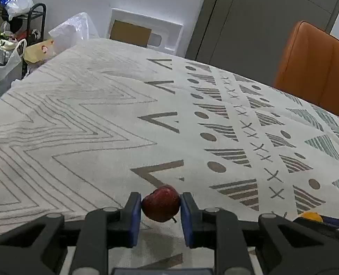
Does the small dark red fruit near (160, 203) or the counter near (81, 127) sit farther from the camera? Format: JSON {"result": "counter"}
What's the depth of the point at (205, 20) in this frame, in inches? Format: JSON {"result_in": 58.3}
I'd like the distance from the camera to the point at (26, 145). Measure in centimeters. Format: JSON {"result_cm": 18.7}
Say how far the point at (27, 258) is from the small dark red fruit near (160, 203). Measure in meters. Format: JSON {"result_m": 0.084}
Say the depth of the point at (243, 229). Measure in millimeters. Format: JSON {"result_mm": 95}
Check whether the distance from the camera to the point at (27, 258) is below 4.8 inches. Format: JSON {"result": true}
